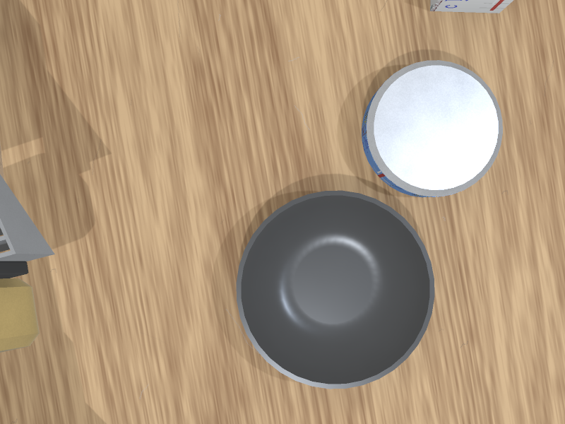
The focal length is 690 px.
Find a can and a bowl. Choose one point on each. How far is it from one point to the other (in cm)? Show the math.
Can: pixel (432, 129), depth ~ 42.4 cm
Bowl: pixel (335, 289), depth ~ 45.6 cm
Difference across the image ~ 11.7 cm
Depth difference = 45.6 - 42.4 = 3.2 cm
Straight-line distance = sqrt(difference across the image**2 + depth difference**2) = sqrt(11.7**2 + 3.2**2) = 12.1 cm
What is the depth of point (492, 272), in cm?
46.0
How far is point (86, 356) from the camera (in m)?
0.461
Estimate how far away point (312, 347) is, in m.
0.451
